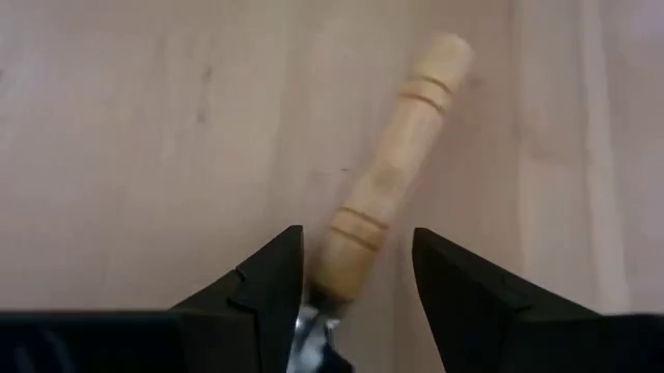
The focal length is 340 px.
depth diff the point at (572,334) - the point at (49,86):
-6.3 cm
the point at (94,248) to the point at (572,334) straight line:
11.8 cm
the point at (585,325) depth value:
4.4 cm
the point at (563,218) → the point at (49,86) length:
18.8 cm
